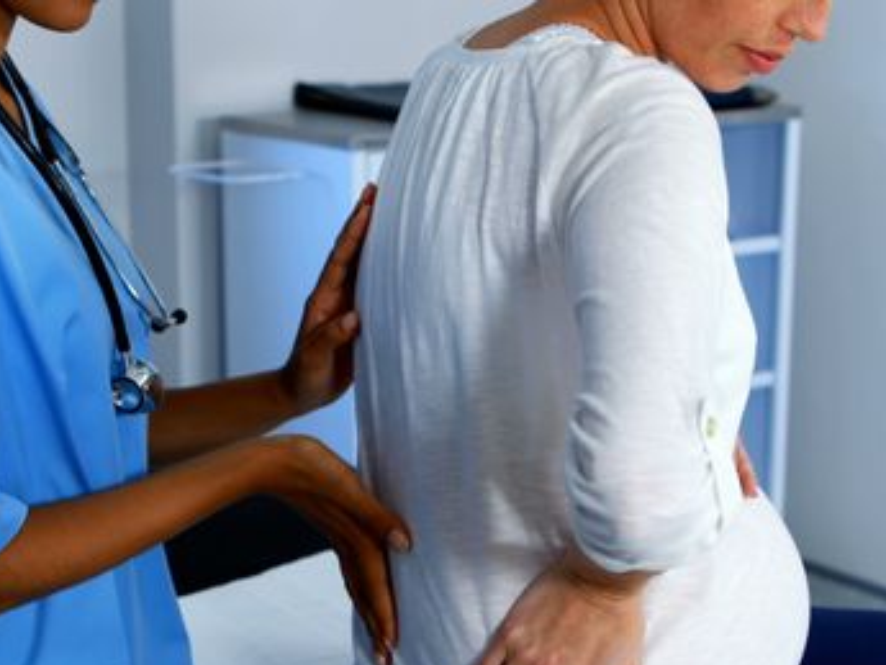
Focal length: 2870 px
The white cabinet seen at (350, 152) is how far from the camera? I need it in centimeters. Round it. It's roughly 304 centimeters from the lens.
